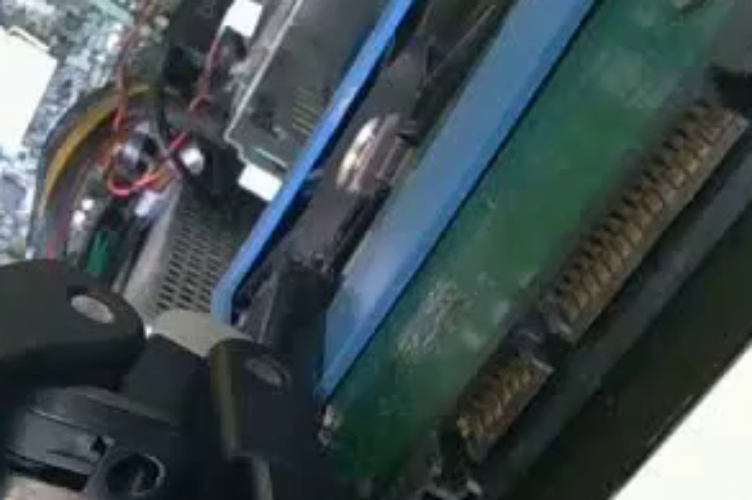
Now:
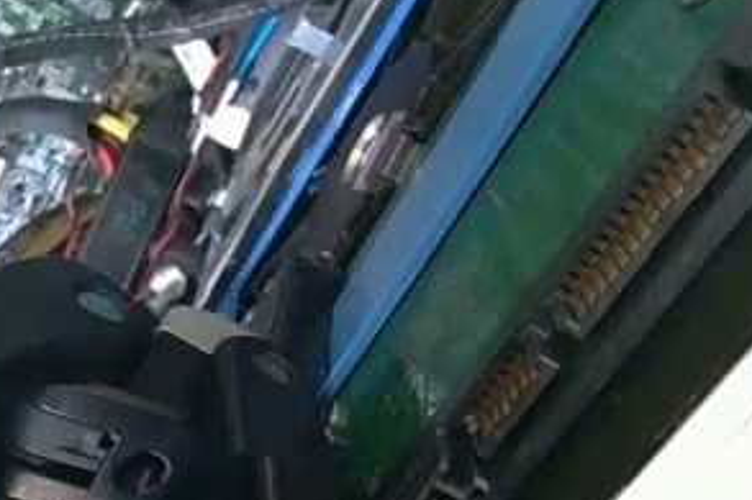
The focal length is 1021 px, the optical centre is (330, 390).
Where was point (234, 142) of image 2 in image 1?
[249, 27]
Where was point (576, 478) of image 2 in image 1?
on the gripper
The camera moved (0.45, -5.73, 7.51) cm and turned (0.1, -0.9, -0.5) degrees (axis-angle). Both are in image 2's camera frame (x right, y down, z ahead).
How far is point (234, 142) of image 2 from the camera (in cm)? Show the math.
Match in image 1: (249, 27)
Lens distortion: small
Without the rotation = (249, 27) rotated by (-0.1, 0.9, 0.5) degrees = (268, 29)
Shift in y = 29 - 142 = -113 px
Pixels from centre = 29 - 390 = -361 px
Depth = (focal length * move down - pixels from centre * move ahead) / shift = (1021 * (-5.73) - (-361) * 7.51) / (-113) = (-5850.33 - (-2711.11)) / (-113) = -3139.22 / (-113) = 27.8 cm
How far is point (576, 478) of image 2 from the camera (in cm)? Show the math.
Match in image 1: it moves with the camera, so can't triangulate
Depth ~ 10.5 cm
